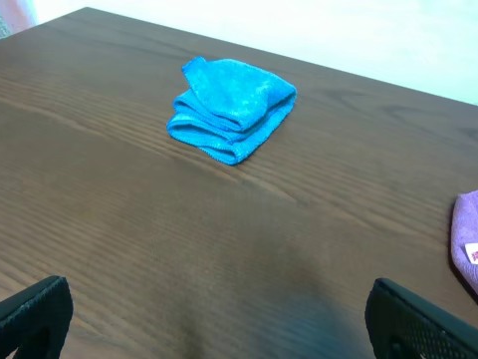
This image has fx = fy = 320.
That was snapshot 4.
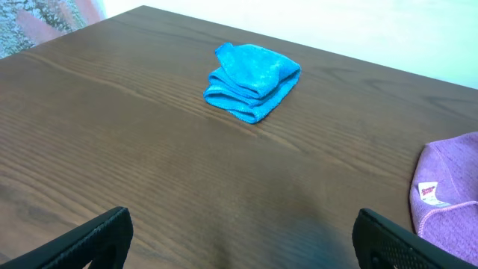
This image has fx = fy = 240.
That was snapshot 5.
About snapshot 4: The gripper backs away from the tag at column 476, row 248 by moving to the left.
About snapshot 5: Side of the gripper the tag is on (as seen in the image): right
